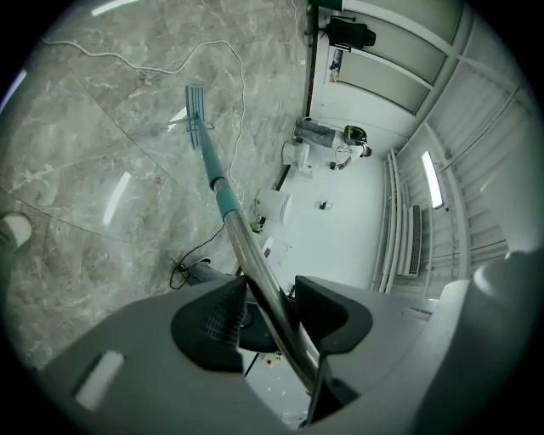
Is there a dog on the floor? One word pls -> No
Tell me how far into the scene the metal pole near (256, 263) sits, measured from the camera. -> about 0.11 m
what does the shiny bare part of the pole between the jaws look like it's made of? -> It looks like metal.
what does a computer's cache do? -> It keeps recently or frequently used data somewhere quick to reach so it doesn't have to be fetched from slower storage each time.
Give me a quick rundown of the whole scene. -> A gripper with dark jaw pads is holding a long pole with a teal forked head over a glossy, marbled grey floor. The view is turned sideways, with a person, white walls and a bright ceiling light off to the right. A pale cable snakes across the floor.
